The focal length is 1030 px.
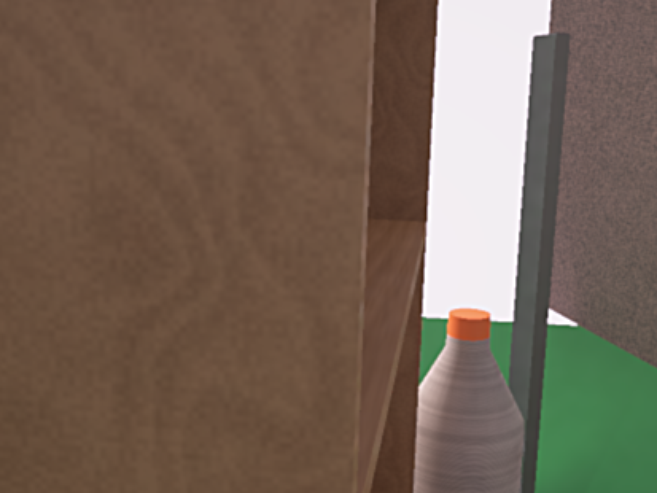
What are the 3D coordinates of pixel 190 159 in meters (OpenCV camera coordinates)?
(-0.028, -0.018, 0.210)

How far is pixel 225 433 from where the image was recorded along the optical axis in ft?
0.724

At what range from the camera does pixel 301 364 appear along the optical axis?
216mm

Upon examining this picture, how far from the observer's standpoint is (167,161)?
0.692 feet

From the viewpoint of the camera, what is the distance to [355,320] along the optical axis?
0.212m

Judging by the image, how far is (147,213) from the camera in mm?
214

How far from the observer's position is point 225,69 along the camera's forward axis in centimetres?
20.6

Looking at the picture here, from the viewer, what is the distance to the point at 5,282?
0.724 ft

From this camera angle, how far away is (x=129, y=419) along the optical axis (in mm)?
223

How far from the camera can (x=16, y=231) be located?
21.8 centimetres
